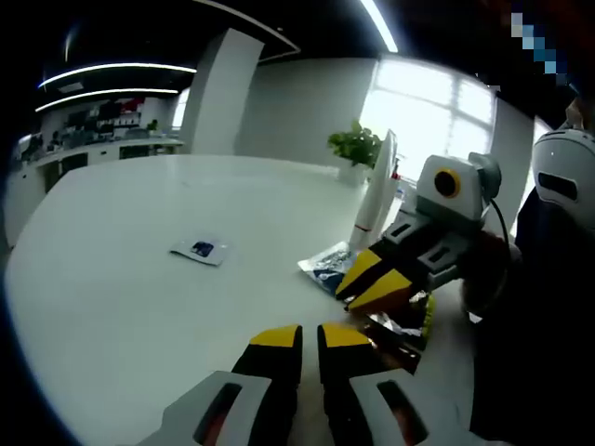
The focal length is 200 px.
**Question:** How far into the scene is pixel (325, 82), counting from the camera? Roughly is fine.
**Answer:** It's about 234 cm away.

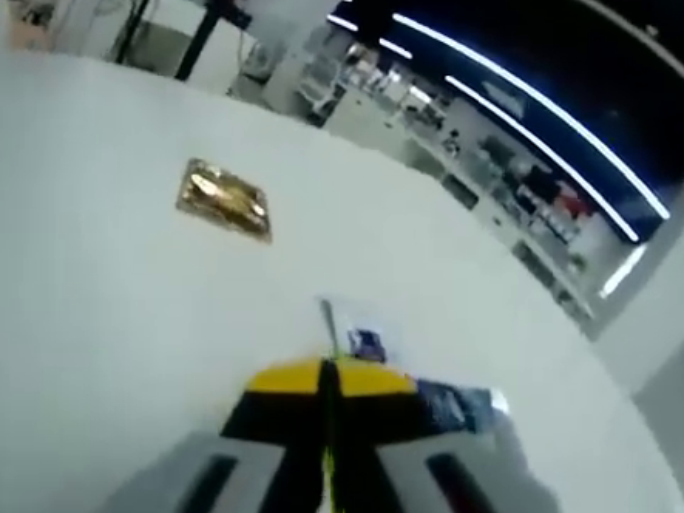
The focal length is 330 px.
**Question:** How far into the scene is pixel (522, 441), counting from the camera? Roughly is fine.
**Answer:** It's about 20 cm away.

